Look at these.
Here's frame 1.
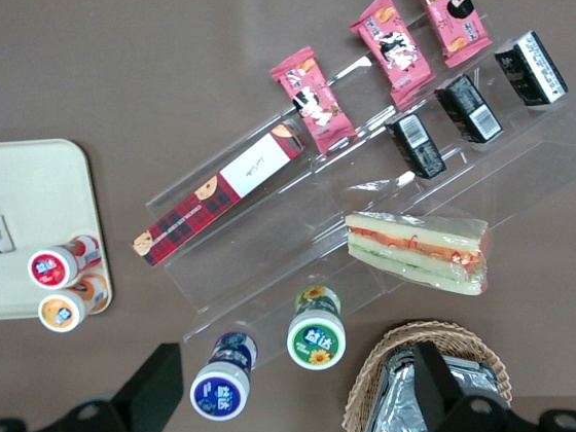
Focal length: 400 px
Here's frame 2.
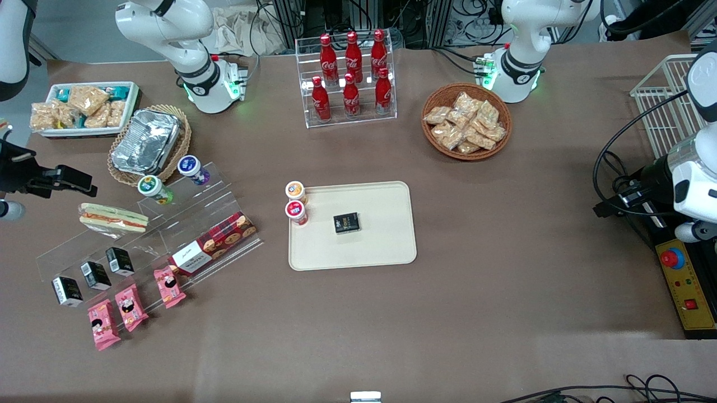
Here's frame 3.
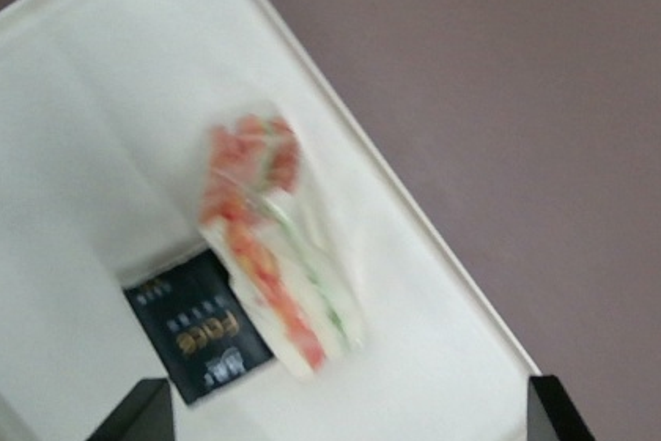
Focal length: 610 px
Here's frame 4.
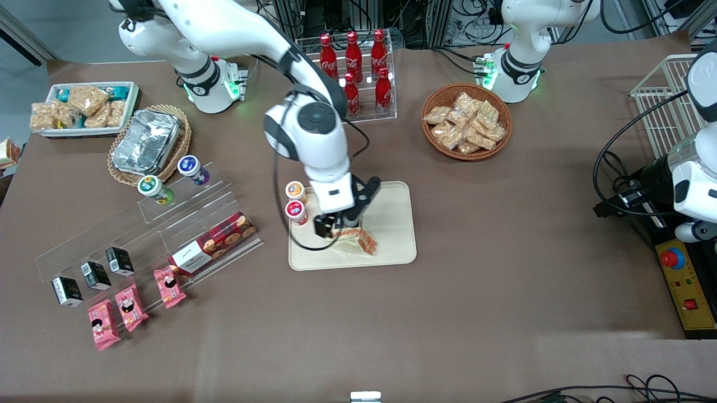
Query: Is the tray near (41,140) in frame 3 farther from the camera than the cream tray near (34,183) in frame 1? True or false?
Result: False.
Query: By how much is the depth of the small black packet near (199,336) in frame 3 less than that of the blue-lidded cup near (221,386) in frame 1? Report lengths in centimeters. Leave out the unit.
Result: 5.2
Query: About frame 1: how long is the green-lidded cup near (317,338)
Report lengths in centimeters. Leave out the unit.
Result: 8.9
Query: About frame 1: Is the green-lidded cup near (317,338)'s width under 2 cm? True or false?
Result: False.
